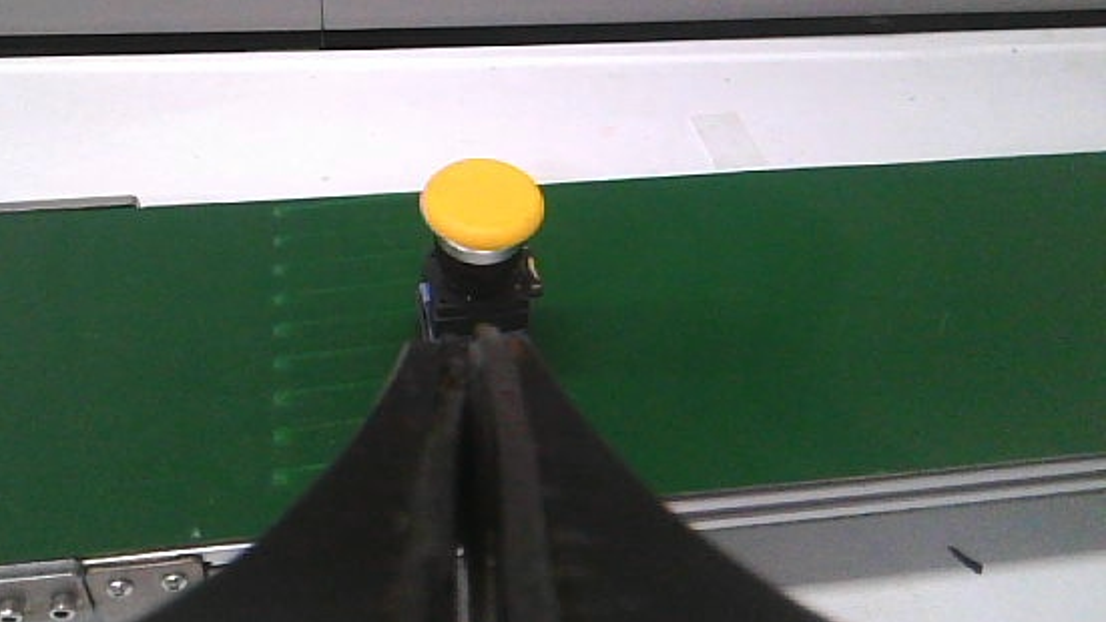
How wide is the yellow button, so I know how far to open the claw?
Around 3.8 cm across.

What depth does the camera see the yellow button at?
The depth is 30.5 cm.

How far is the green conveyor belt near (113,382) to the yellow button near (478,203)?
14.1 cm or so.

